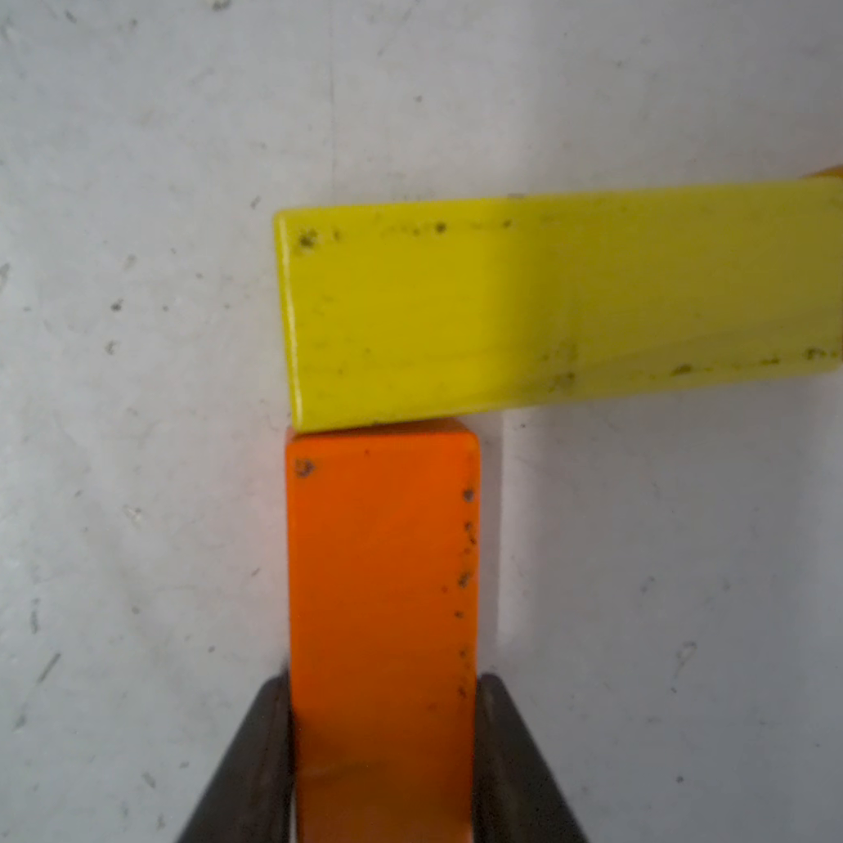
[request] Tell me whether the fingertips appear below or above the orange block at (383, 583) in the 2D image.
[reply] below
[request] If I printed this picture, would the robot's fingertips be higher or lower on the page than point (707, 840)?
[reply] higher
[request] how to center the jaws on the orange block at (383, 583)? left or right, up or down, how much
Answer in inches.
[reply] 0 inches left, then 1 inch up
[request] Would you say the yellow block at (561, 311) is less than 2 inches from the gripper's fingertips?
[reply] no
